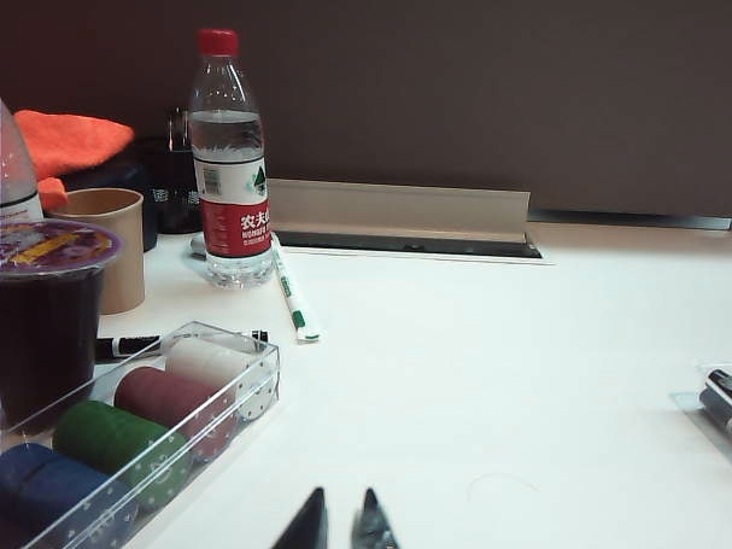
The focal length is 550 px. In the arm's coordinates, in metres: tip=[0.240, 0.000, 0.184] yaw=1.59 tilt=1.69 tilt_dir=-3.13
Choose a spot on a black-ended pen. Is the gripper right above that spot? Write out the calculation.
Black-ended pen: at (134, 345)
Going straight down, the gripper lands: below the image
Error right in the image ≈ -0.187 m
Error up in the image ≈ 0.295 m
Image right, in the arm's axes = (cos(yaw), sin(yaw)) = (cos(1.59), sin(1.59)) = (-0.019, 1.000)
Image up, in the arm's axes = (-sin(yaw), cos(yaw)) = (-1.000, -0.019)
Move = error right × image right + error up × image up = -0.187 × (-0.019, 1.000) + 0.295 × (-1.000, -0.019) = (-0.291, -0.193) m
Target = tip + move = (0.240, 0.000) + (-0.291, -0.193) = (-0.051, -0.193) m
Distance to move = √((-0.291)² + (-0.193)²) = 0.349 m
Lined up (within 0.02 m)? 0.349 ≥ 0.02, so no
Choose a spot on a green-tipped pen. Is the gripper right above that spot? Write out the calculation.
Green-tipped pen: at (288, 291)
Going straight down, the gripper lands: below the image
Error right in the image ≈ -0.093 m
Error up in the image ≈ 0.410 m
Image right, in the arm's axes = (cos(yaw), sin(yaw)) = (cos(1.59), sin(1.59)) = (-0.019, 1.000)
Image up, in the arm's axes = (-sin(yaw), cos(yaw)) = (-1.000, -0.019)
Move = error right × image right + error up × image up = -0.093 × (-0.019, 1.000) + 0.410 × (-1.000, -0.019) = (-0.408, -0.101) m
Target = tip + move = (0.240, 0.000) + (-0.408, -0.101) = (-0.168, -0.101) m
Distance to move = √((-0.408)² + (-0.101)²) = 0.420 m
Lined up (within 0.02 m)? 0.420 ≥ 0.02, so no
